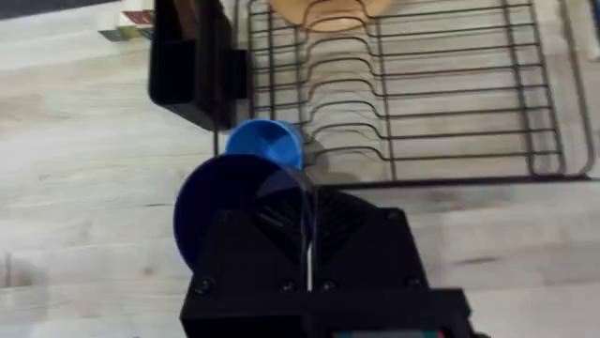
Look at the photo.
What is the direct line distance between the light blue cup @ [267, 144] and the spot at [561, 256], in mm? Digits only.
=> 366
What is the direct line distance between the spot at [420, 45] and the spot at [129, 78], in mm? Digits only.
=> 415
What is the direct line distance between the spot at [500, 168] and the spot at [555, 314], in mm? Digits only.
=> 171
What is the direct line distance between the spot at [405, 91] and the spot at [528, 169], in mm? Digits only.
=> 175
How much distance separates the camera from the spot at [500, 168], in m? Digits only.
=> 0.418
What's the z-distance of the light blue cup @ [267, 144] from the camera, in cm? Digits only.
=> 43.3
